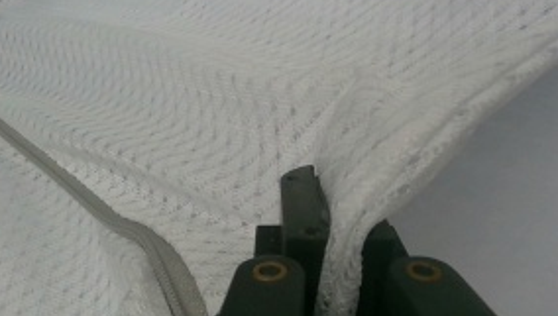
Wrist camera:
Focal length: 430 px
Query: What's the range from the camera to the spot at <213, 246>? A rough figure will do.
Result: 15 cm.
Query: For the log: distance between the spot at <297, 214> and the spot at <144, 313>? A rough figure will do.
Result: 8 cm.
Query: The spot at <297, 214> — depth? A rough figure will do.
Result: 9 cm.
